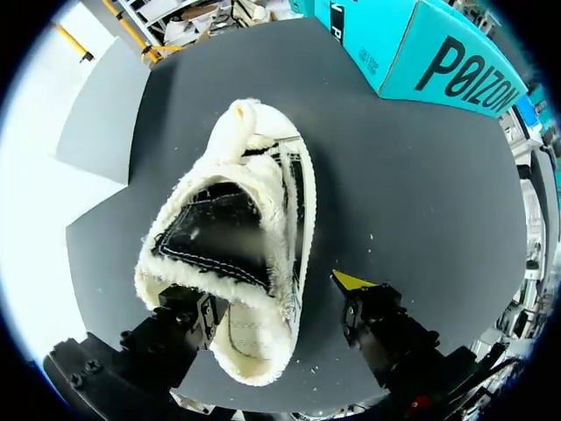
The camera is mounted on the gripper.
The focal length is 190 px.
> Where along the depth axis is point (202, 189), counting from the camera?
95 millimeters.
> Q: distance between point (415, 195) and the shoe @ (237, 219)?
186 millimeters.
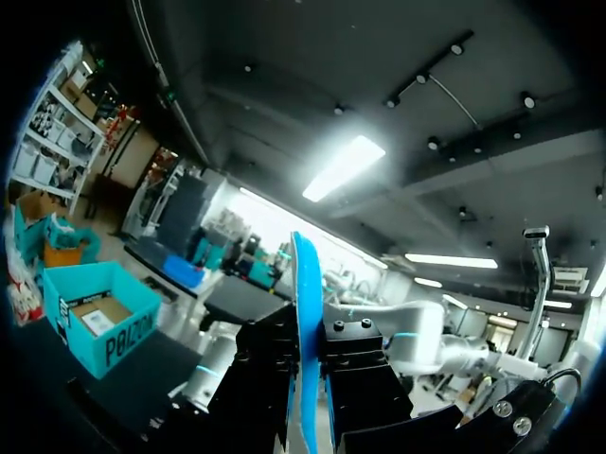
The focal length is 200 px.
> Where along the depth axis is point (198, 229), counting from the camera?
1899 millimeters.
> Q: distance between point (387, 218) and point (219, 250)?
3109 millimeters.
